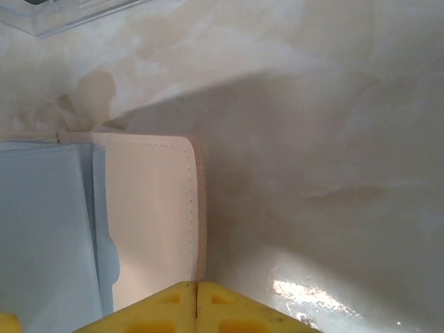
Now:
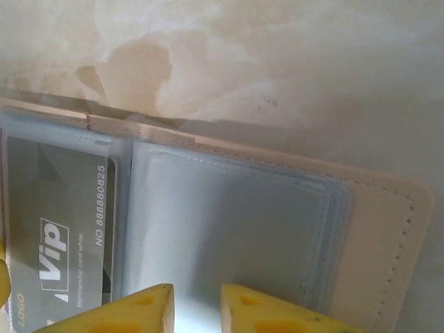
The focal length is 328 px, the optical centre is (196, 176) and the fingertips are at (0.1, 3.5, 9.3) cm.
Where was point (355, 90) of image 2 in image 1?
[228, 81]
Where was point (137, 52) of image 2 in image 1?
[93, 79]
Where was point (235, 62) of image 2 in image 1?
[153, 75]
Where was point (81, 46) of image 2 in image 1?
[58, 81]
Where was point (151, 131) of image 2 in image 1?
[98, 136]
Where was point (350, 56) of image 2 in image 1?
[221, 57]
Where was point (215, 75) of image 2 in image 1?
[143, 87]
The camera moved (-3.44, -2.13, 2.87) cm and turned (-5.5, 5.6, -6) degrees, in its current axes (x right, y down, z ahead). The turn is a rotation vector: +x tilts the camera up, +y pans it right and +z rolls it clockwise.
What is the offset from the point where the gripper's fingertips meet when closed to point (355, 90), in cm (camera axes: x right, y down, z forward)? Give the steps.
Same point in image 1: (228, 81)
Lens distortion: small
With the camera's turn undone = (228, 81) rotated by (5.5, -5.6, 6) degrees = (208, 49)
Shift in x = 208 - 355 = -147 px
Pixels from centre = 208 - 196 = 12 px
Depth = (focal length * move right - pixels from centre * move ahead) / shift = (328 * (-3.44) - 12 * 2.87) / (-147) = (-1128.32 - 34.44) / (-147) = -1162.76 / (-147) = 7.9 cm
Right of the camera = (x - centre x) * depth / focal length = (355 - 196) * 7.9 / 328 = 3.8 cm
Down from the camera = (y - centre y) * depth / focal length = (90 - 176) * 7.9 / 328 = -2.1 cm
Offset = (right, down, depth) - fingertips = (3.8, -2.1, 7.9) - (0.1, 3.5, 9.3) = (3.7, -5.6, -1.4) cm
Between the fingers? no
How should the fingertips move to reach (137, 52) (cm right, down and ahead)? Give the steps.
Same point in image 1: (93, 79)
Lens distortion: small
With the camera's turn undone = (93, 79) rotated by (5.5, -5.6, 6) degrees = (65, 27)
Shift in x = 65 - 137 = -72 px
Pixels from centre = 65 - 196 = -131 px
Depth = (focal length * move right - pixels from centre * move ahead) / shift = (328 * (-3.44) - (-131) * 2.87) / (-72) = (-1128.32 - (-375.97)) / (-72) = -752.35 / (-72) = 10.4 cm
Right of the camera = (x - centre x) * depth / focal length = (137 - 196) * 10.4 / 328 = -1.9 cm
Down from the camera = (y - centre y) * depth / focal length = (52 - 176) * 10.4 / 328 = -3.9 cm
Offset = (right, down, depth) - fingertips = (-1.9, -3.9, 10.4) - (0.1, 3.5, 9.3) = (-2.0, -7.4, 1.1) cm
Between the fingers? no
